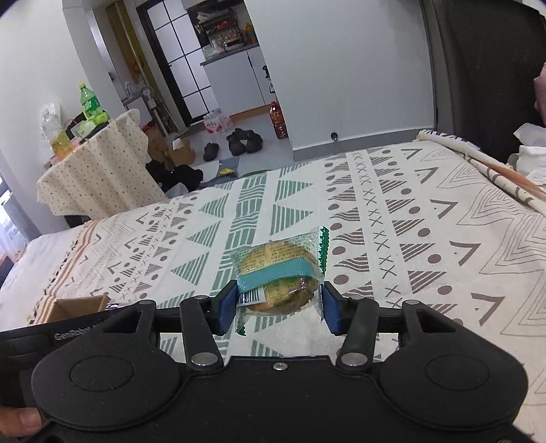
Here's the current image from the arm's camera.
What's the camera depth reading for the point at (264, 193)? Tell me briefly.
0.5 meters or so.

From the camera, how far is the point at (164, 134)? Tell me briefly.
About 2.8 meters from the camera.

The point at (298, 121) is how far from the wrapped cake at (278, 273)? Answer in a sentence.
I get 1.4 meters.

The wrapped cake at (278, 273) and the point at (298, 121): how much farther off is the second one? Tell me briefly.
By about 1.3 meters.

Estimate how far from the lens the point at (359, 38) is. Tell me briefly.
1.0 meters.

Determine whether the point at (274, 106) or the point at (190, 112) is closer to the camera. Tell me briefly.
the point at (274, 106)

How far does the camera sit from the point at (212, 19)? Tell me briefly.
Estimated at 2.1 meters.

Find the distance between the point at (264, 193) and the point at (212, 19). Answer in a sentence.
They're about 2.8 meters apart.

